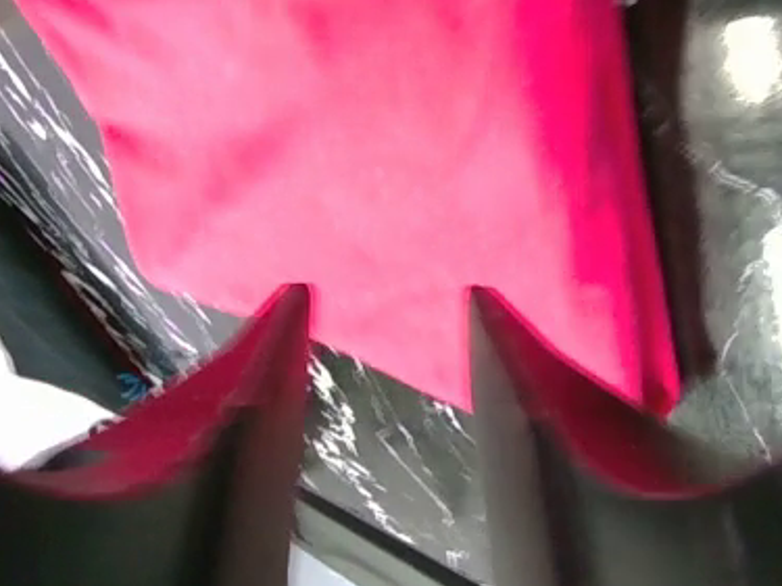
Along the gripper's axis, how far is the pink t-shirt near [326, 38] ahead of the jaws (millimeters)? -> 72 millimeters.
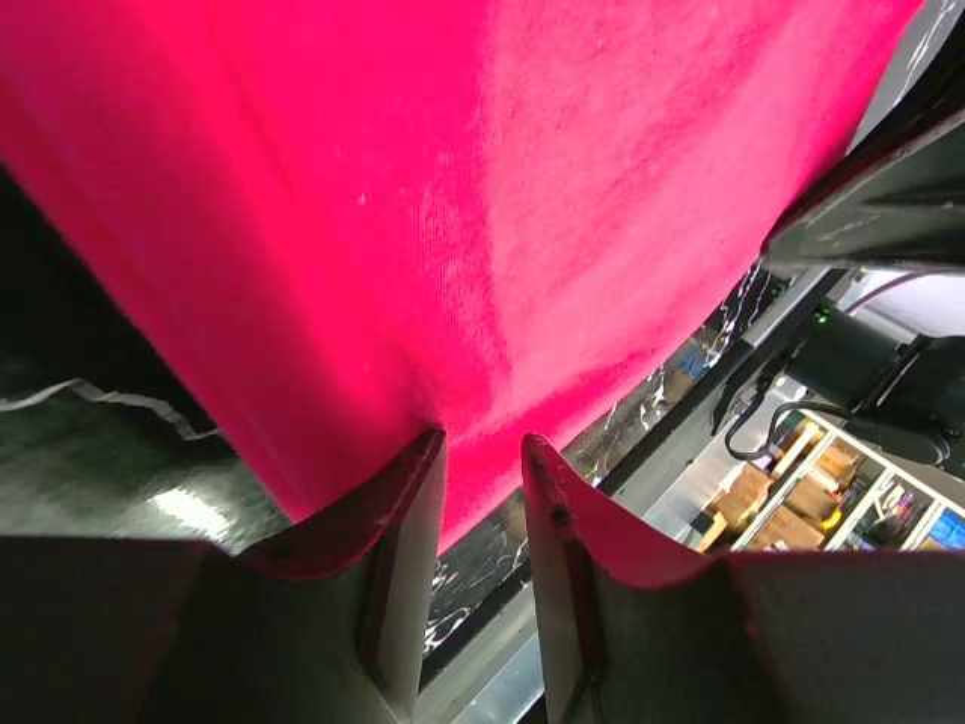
Along the gripper's axis, how far is the pink cloth near [498, 196] ahead of the jaws (millimeters)? -> 12 millimeters.
